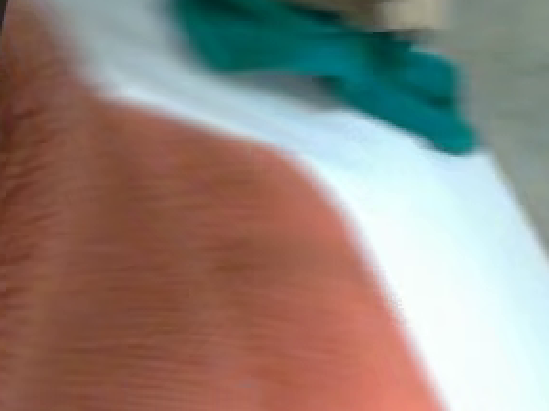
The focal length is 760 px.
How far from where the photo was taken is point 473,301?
0.449 meters

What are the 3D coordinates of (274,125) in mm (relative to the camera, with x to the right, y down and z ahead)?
(0, -41, 387)

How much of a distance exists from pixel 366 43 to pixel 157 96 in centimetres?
15.9

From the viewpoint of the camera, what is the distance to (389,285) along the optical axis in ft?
1.241

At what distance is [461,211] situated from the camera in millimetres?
539

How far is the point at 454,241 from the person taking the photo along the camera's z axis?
488 mm

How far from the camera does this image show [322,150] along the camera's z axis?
0.415 m

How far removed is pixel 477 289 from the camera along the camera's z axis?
0.466 m

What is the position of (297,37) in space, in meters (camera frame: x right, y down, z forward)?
(0.012, -0.088, 0.391)

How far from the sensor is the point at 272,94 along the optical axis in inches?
16.03

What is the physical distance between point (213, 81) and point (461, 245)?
0.708ft

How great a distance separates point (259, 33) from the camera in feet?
1.235

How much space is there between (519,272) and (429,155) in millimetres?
110

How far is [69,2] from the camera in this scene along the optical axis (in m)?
0.317

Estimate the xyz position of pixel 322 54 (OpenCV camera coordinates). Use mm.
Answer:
(26, -81, 400)
